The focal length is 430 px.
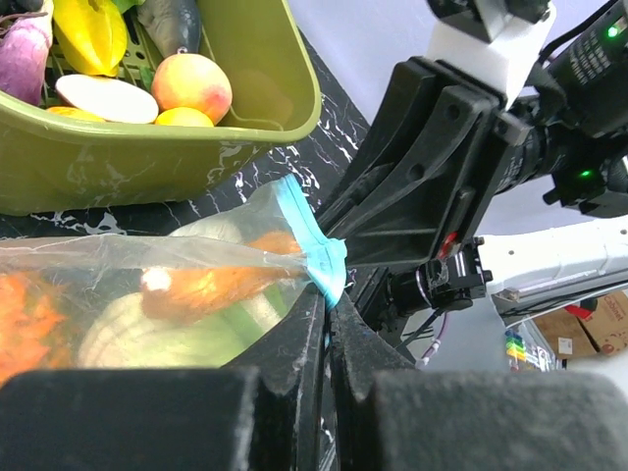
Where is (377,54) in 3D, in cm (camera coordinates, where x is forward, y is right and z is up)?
(72.1, 10.9, 30.9)

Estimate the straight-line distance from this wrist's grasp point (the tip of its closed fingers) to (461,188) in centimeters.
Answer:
11.3

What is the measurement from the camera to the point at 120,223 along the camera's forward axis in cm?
39.2

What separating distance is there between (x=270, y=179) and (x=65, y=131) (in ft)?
1.092

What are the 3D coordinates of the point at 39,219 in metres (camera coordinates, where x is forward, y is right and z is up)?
(0.349, -0.221, 0.013)

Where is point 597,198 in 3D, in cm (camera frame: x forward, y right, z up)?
(27.6, 19.1, 2.5)

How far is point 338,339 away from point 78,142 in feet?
0.647

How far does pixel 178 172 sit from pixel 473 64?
22.5 centimetres

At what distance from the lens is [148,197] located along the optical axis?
0.372 meters

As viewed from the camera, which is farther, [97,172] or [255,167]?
[255,167]

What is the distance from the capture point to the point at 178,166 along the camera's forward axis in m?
0.318

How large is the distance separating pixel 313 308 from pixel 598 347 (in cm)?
320.4

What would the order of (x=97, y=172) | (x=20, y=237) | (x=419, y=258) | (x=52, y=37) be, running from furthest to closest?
1. (x=52, y=37)
2. (x=20, y=237)
3. (x=97, y=172)
4. (x=419, y=258)

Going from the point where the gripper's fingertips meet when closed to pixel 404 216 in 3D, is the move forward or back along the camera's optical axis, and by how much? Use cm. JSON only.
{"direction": "forward", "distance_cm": 8.5}

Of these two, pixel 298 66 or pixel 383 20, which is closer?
pixel 298 66

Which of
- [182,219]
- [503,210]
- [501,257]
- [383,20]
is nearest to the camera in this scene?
[182,219]

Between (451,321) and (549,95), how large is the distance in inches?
20.86

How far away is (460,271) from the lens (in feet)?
1.667

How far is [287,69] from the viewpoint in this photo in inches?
15.44

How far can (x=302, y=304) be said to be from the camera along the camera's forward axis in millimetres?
120

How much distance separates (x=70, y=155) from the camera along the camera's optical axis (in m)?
0.252

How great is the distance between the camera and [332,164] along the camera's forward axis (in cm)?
64.0

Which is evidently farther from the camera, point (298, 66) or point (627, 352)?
point (627, 352)

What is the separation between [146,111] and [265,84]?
11.1cm

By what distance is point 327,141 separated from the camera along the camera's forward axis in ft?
2.128

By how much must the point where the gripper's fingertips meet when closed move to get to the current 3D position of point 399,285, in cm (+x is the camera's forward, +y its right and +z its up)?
(42.9, 11.4, -4.8)

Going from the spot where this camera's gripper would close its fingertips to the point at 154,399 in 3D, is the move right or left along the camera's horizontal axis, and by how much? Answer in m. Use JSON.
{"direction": "left", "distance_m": 0.017}
